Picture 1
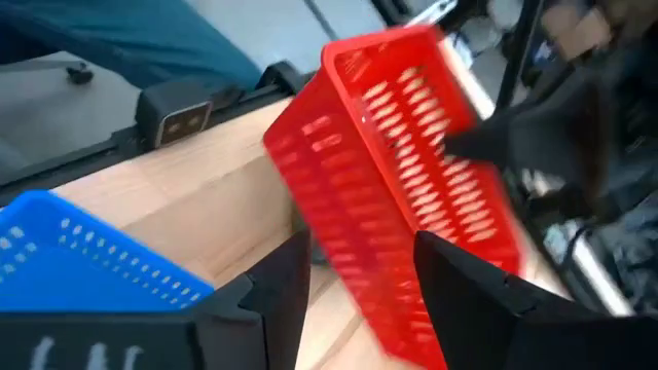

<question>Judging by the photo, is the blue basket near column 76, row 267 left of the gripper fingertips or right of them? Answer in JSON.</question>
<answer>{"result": "left"}</answer>
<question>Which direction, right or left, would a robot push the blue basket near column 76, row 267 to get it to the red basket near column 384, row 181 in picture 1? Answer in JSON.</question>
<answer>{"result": "right"}</answer>
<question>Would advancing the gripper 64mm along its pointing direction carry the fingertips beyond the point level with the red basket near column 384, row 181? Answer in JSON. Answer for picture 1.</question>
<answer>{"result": true}</answer>
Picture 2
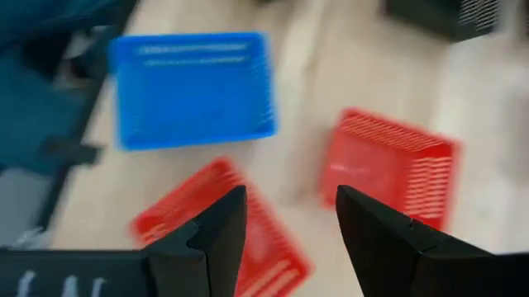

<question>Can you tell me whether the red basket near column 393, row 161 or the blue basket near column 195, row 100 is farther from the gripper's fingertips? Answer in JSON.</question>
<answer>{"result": "red basket"}</answer>
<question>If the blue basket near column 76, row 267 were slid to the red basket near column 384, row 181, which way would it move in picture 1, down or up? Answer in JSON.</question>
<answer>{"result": "up"}</answer>
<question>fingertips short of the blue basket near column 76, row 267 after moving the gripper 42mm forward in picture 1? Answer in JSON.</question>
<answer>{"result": true}</answer>
